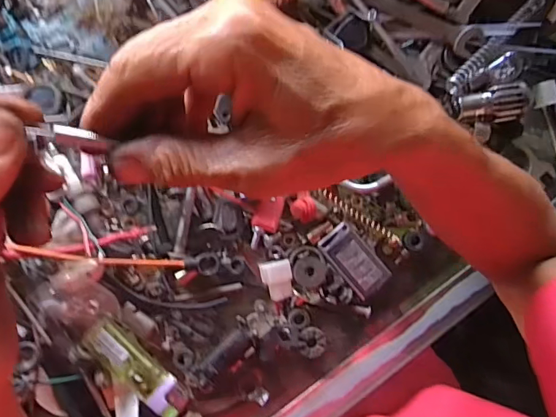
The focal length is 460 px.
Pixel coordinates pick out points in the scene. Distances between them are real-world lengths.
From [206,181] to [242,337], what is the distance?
18.9cm

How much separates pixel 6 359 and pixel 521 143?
39.6 cm

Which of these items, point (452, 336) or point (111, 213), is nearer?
point (111, 213)

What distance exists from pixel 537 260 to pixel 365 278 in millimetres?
117

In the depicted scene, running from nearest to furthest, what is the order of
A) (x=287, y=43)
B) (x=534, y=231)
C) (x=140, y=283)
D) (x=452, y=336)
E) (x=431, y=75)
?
1. (x=287, y=43)
2. (x=534, y=231)
3. (x=140, y=283)
4. (x=431, y=75)
5. (x=452, y=336)

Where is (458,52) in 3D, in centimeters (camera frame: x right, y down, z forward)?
(14.3, -12.4, 36.4)

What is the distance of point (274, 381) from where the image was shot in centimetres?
36.0

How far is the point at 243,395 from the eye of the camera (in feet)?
1.116

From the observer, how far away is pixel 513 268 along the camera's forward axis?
30.6cm

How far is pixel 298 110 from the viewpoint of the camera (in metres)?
0.157

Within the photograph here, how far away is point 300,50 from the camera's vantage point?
6.09 inches

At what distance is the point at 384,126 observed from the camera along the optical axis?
0.554ft

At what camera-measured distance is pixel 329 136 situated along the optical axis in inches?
6.39

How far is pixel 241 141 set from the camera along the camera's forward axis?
6.70 inches

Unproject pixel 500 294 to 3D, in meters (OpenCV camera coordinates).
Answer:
(0.162, 0.062, 0.335)

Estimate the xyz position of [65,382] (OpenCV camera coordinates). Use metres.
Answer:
(-0.145, 0.119, 0.312)

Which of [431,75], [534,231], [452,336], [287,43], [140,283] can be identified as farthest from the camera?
[452,336]

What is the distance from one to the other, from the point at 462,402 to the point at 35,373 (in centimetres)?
29.4

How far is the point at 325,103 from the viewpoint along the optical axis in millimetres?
159

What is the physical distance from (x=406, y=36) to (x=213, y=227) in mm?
219

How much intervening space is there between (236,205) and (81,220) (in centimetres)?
10.8

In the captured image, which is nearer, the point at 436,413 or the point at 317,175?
the point at 317,175

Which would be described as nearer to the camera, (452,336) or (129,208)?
(129,208)
